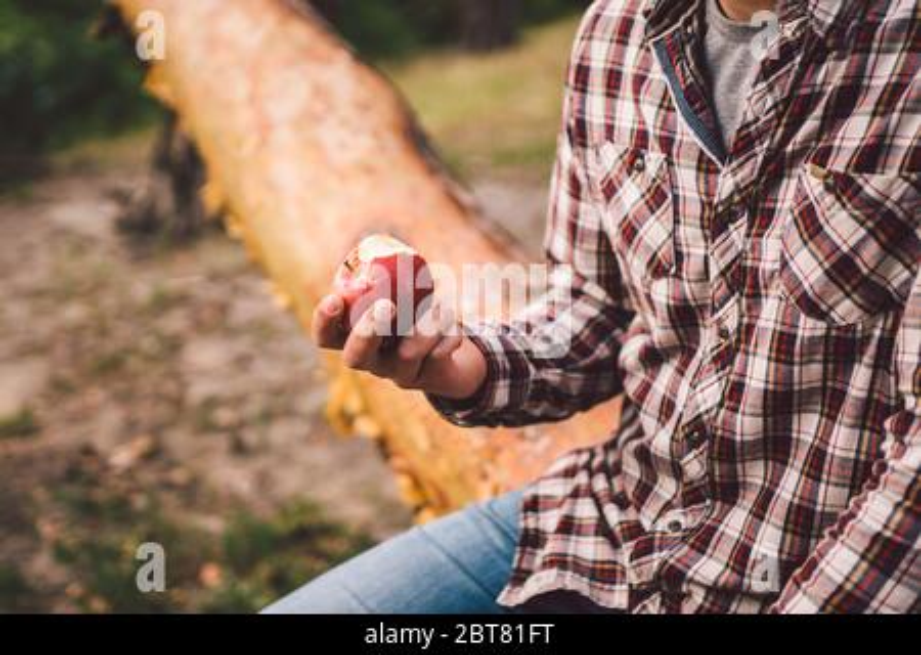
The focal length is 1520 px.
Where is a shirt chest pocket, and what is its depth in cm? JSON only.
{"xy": [635, 207], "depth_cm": 126.0}
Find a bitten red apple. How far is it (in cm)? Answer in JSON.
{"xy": [385, 283], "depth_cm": 119.6}
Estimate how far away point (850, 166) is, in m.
1.112
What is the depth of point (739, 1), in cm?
119.0
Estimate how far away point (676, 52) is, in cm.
122.5
